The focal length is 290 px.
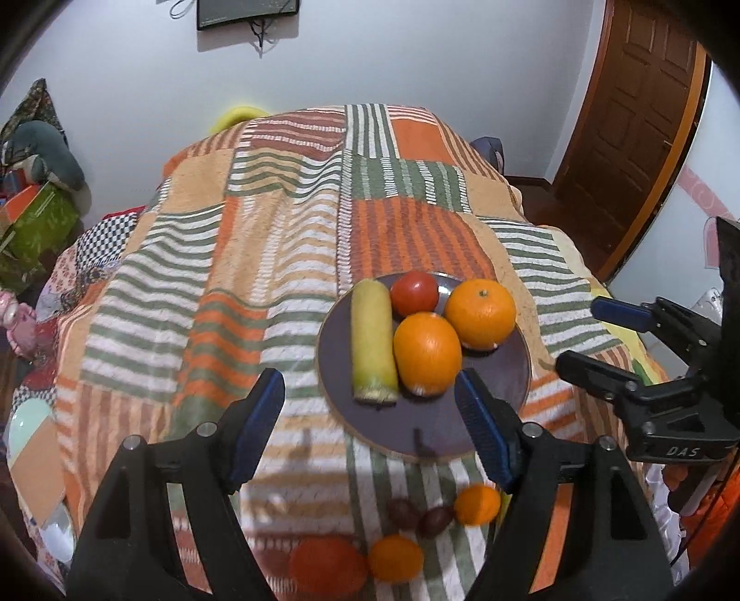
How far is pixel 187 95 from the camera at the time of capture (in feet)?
2.48

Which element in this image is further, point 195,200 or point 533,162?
point 533,162

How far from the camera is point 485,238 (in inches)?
14.27

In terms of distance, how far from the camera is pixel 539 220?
1.54 m

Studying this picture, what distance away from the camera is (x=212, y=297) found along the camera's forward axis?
0.25m

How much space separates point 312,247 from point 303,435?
0.645 feet

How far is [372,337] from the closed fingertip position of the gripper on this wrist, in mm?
94

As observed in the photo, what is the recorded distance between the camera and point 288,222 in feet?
1.20

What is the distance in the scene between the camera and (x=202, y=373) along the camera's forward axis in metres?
0.19

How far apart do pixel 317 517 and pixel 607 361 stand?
329mm

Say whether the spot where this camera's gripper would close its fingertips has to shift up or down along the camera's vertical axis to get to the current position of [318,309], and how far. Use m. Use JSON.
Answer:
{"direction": "up", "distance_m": 0.025}

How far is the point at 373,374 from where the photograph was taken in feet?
0.67

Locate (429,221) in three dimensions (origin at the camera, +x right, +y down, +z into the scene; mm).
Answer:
(83, -110, 389)

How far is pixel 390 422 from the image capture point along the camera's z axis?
0.21 metres

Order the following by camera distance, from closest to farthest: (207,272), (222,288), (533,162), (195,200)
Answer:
(222,288), (207,272), (195,200), (533,162)

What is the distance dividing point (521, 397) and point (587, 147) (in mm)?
2112

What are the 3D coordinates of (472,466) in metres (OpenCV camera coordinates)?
(0.079, 0.132, 0.184)

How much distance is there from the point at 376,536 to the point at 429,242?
1.051ft

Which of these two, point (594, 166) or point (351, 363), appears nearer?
point (351, 363)

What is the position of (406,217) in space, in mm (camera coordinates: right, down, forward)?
(48, -110, 375)

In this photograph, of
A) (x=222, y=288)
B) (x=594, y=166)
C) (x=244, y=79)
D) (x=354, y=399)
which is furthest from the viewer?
(x=594, y=166)

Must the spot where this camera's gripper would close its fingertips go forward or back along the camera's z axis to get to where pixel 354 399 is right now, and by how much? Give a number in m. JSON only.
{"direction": "forward", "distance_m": 0.079}

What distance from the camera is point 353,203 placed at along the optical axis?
0.38 m

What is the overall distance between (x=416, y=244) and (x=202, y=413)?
0.30 m

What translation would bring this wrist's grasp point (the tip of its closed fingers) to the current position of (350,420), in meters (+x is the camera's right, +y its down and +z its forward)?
(-0.015, 0.056, 0.067)

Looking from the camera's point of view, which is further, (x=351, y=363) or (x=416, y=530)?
(x=351, y=363)

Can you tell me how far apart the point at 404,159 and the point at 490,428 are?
485mm
